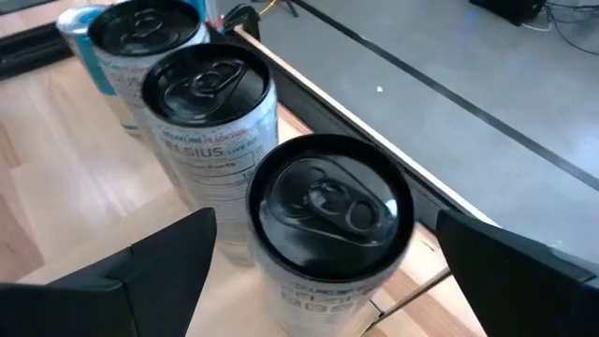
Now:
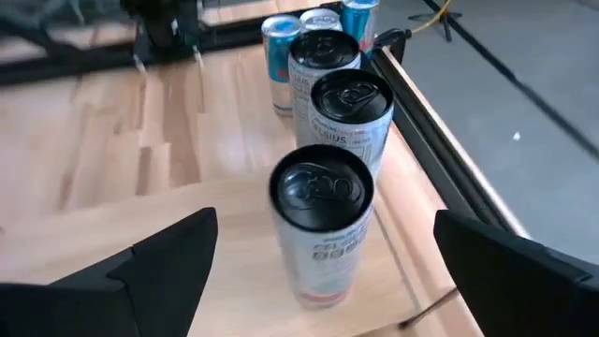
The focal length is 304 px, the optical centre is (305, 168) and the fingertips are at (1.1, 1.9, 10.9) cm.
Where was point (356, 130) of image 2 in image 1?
[232, 131]
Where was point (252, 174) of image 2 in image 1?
[123, 224]
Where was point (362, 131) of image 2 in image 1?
[242, 130]
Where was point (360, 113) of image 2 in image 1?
[230, 105]
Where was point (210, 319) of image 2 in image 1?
out of view
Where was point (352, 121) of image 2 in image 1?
[221, 119]
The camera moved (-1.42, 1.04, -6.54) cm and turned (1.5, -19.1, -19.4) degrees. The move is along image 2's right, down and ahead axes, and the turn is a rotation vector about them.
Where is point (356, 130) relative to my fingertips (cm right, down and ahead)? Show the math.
In image 1: (232, 131)
Lens distortion: small
Without the rotation = (232, 131) rotated by (-1.5, 19.1, 19.4) degrees = (348, 135)
Parallax in x = 348 - 356 = -8 px, too small to triangulate
Estimated depth ≈ 19.1 cm
Right of the camera = (x - centre x) · depth / focal length = (356 - 305) · 19.1 / 304 = 3.2 cm
Down from the camera = (y - centre y) · depth / focal length = (130 - 168) · 19.1 / 304 = -2.4 cm
From the fingertips = (right, down, depth) - fingertips = (3.2, -2.4, 19.1) - (1.1, 1.9, 10.9) = (2.1, -4.3, 8.2) cm
Between the fingers? no
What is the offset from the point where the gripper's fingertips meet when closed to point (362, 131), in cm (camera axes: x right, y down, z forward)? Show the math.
In image 1: (242, 130)
Lens distortion: small
Without the rotation = (242, 130) rotated by (-1.5, 19.1, 19.4) degrees = (357, 137)
Parallax in y = 137 - 131 = 6 px, too small to triangulate
Estimated depth ≈ 19.2 cm
Right of the camera = (x - centre x) · depth / focal length = (362 - 305) · 19.2 / 304 = 3.6 cm
Down from the camera = (y - centre y) · depth / focal length = (131 - 168) · 19.2 / 304 = -2.3 cm
From the fingertips = (right, down, depth) - fingertips = (3.6, -2.3, 19.2) - (1.1, 1.9, 10.9) = (2.5, -4.2, 8.3) cm
Between the fingers? no
